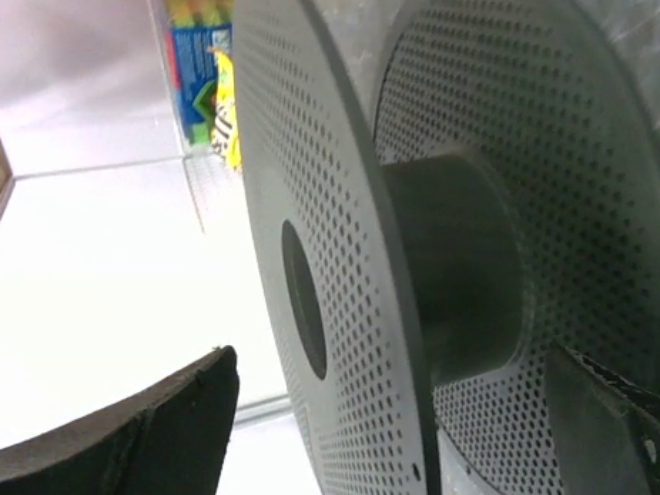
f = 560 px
Q: Should the hand be moved left or right to match up with the spool located at column 345, row 377?
A: Left
Q: Gripper needs to go left or right to reach the coloured packets located at column 205, row 56?
A: Left
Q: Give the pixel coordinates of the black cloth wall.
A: No black cloth wall visible
